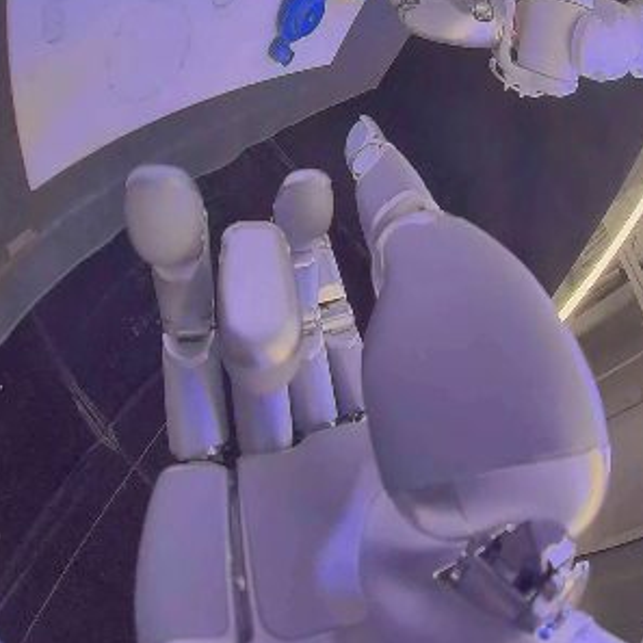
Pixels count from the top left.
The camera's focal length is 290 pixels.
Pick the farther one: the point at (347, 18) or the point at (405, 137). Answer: The point at (405, 137)
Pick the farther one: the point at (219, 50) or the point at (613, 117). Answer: The point at (613, 117)
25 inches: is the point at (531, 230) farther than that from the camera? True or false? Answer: True
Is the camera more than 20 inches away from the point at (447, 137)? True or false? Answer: True
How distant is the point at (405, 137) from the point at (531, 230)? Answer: 24.3 inches
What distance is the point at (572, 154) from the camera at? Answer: 29.7 inches
